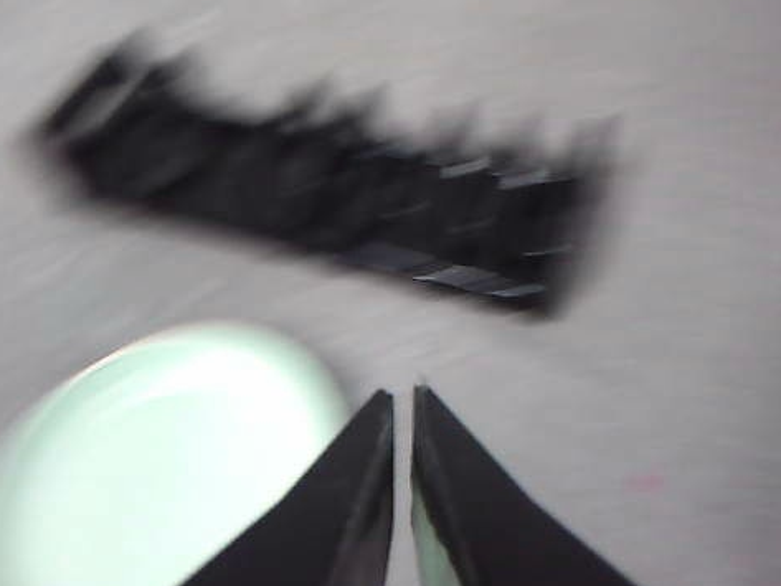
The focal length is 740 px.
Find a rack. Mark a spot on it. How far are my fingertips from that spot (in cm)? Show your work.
Where the fingertips would meet: pixel (405, 414), depth ≈ 12.3 cm
Rack: pixel (339, 195), depth ≈ 53.6 cm
Forward = object depth − fingertip depth = 53.6 − 12.3 = 41.3 cm
Right of the fingertips ≈ -4.5 cm
Down from the fingertips ≈ -5.8 cm
Distance = √(forward² + right² + down²) = √(41.3² + (-4.5)² + (-5.8)²) = 41.9 cm
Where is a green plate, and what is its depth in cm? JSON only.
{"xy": [147, 476], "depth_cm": 43.5}
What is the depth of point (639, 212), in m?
0.527
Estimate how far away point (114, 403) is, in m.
0.462
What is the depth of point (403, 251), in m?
0.498
